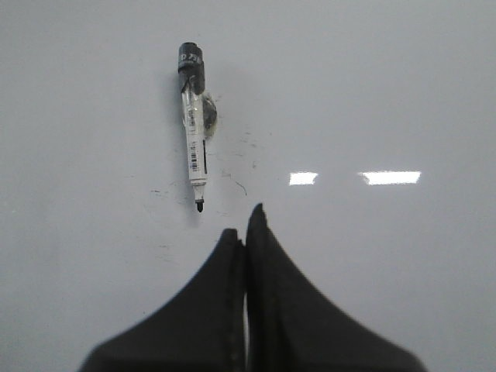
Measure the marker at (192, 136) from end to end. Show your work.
Physical size ≈ 12.2 cm
Edge pixels: (190, 42), (194, 193)
Size in the image = √((194 − 190)² + (193 − 42)²) = 151 px
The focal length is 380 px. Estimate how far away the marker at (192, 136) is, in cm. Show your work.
Distance from the camera = focal length × physical size / size in the image = 380 × 12.2 / 151 = 30.7 cm
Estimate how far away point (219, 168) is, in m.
0.328
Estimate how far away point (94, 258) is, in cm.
32.1
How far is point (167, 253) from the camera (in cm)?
32.0
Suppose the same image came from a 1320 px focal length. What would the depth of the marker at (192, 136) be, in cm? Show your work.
Distance from the camera = focal length × physical size / size in the image = 1320 × 12.2 / 151 = 106.6 cm
